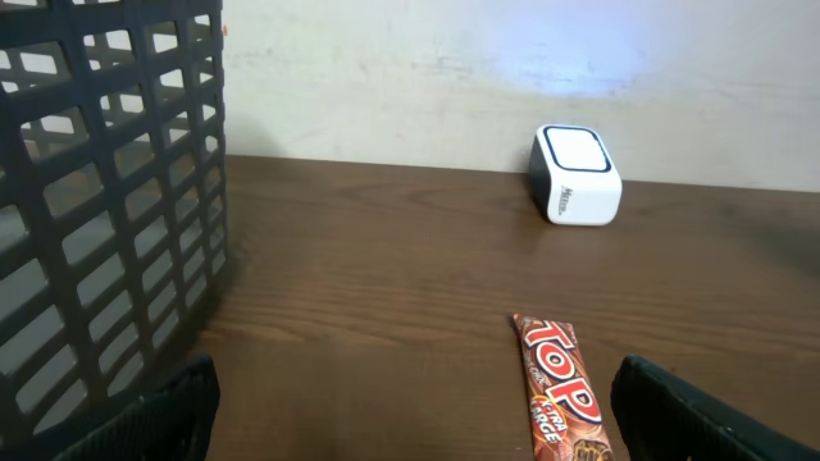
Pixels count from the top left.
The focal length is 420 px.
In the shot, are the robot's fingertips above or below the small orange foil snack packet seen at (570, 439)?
above
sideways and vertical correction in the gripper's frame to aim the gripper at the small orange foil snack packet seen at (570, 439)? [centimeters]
right by 9.6 cm, then down by 15.1 cm
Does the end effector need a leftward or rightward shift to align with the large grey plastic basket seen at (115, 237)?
left
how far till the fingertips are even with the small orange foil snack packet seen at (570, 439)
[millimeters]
99 mm
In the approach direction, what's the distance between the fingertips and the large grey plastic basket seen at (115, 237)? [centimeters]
9.7 cm
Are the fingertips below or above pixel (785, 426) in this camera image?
above
